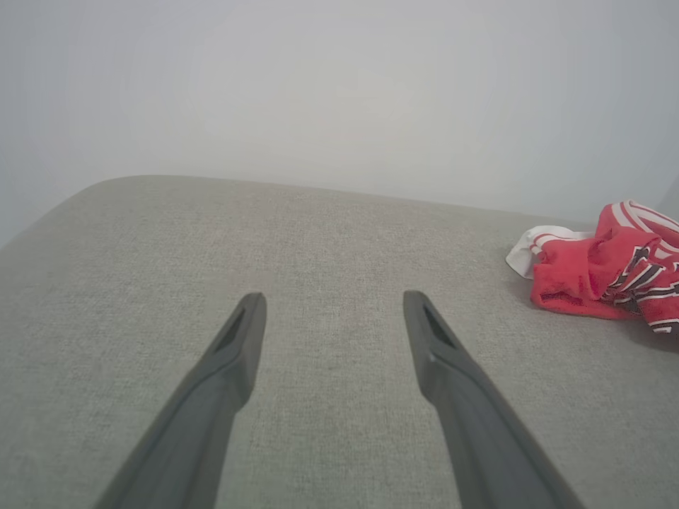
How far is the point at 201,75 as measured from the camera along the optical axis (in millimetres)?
530

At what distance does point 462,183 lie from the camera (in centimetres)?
65.6

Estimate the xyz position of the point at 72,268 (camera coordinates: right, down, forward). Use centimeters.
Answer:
(-22.8, 1.3, 29.1)

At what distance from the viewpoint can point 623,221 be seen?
13.07 inches

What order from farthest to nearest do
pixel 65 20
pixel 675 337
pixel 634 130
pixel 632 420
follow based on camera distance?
pixel 634 130, pixel 65 20, pixel 675 337, pixel 632 420

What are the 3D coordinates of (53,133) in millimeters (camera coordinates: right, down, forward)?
(-489, -206, 569)

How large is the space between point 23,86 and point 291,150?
0.436m

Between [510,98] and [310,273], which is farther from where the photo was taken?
[510,98]

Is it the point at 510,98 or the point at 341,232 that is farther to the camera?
the point at 510,98

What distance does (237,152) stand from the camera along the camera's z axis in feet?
1.975

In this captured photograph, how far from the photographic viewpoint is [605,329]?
28.8cm

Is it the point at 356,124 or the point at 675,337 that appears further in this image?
the point at 356,124

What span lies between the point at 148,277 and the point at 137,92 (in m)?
0.411

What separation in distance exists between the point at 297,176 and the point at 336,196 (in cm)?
21.0

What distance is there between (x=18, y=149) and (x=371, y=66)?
2.048 ft

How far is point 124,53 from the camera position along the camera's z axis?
0.505 metres

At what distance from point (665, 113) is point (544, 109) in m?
0.234

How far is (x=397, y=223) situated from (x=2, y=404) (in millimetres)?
351

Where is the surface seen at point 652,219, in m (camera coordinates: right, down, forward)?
(0.305, -0.034, 0.329)

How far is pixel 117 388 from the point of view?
8.04 inches

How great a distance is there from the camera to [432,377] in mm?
81

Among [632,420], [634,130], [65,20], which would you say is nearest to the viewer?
[632,420]

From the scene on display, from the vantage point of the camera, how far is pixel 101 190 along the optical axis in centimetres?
42.5
